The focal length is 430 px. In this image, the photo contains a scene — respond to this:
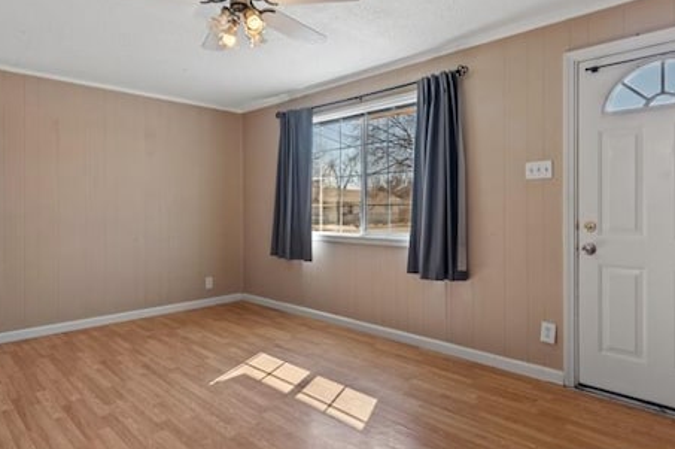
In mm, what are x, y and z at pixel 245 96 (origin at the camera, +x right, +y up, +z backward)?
(-1057, 1455, -4782)

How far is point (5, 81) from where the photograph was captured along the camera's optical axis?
363 centimetres

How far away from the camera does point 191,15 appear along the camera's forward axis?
8.90 ft

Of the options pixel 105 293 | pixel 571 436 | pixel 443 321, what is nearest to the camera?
pixel 571 436

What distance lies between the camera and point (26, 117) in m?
3.76

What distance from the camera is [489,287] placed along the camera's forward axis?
130 inches

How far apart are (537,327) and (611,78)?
1669 millimetres

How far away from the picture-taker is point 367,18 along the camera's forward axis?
285cm

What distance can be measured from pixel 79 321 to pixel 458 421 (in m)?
3.60

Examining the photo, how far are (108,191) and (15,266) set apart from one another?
1.06 meters

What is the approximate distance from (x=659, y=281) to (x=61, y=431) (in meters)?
3.42

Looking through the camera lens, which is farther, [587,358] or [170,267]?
[170,267]

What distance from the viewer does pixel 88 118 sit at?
13.6 ft

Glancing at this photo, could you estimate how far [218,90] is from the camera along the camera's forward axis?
177 inches

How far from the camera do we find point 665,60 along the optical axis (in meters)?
2.57

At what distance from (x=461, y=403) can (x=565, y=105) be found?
201 cm

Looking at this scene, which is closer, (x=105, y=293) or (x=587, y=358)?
(x=587, y=358)

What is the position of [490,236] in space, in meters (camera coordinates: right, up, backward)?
(1.13, -0.08, -3.30)

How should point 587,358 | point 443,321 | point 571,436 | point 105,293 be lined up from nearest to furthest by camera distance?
1. point 571,436
2. point 587,358
3. point 443,321
4. point 105,293

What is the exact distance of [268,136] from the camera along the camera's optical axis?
16.7 ft

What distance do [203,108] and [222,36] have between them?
300 centimetres

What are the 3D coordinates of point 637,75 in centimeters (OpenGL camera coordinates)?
(178, 89, -266)

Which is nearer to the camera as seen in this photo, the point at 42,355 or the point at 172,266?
the point at 42,355
